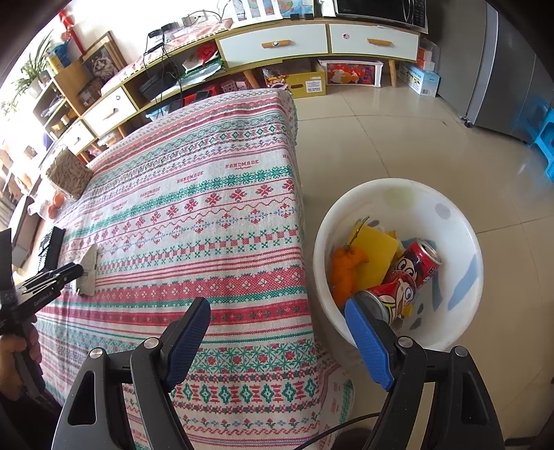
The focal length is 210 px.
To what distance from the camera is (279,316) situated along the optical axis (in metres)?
0.165

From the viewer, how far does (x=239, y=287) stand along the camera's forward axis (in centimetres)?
18.1

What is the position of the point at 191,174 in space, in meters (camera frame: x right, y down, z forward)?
(-0.112, -0.089, 0.250)

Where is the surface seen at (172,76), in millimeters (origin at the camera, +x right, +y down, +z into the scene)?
(-557, -876, 755)

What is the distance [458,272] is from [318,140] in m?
0.647

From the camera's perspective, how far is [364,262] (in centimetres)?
22.9

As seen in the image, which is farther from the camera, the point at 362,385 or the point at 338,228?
the point at 362,385

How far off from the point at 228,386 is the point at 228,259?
0.114 metres

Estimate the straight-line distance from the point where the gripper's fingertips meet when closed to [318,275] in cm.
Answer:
6.4

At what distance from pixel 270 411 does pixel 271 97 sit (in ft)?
1.434

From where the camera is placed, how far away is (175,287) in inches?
7.32

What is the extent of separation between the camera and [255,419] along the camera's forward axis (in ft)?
0.422

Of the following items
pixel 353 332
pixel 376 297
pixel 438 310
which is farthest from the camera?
pixel 438 310

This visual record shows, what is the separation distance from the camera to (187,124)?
317 mm

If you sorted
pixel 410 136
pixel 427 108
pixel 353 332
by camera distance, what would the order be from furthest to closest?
pixel 427 108 > pixel 410 136 > pixel 353 332

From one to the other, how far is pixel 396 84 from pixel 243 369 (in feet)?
4.670

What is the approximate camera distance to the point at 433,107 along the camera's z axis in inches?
28.22

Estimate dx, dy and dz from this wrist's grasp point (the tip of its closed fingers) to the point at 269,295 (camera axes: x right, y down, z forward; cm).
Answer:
(-0.9, 0.7, 4.5)

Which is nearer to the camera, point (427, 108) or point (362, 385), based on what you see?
point (362, 385)

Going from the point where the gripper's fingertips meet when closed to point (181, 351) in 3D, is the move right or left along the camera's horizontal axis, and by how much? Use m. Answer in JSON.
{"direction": "left", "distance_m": 0.041}

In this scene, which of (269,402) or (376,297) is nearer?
(269,402)

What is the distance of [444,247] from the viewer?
0.699 feet

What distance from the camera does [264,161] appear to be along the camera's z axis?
0.243m

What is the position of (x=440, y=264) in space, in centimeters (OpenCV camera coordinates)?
(20.3, 2.7, 20.9)

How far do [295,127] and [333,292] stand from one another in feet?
1.429

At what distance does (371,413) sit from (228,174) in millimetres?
532

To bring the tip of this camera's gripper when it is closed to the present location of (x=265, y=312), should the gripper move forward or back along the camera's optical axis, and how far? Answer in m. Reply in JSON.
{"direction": "forward", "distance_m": 0.040}
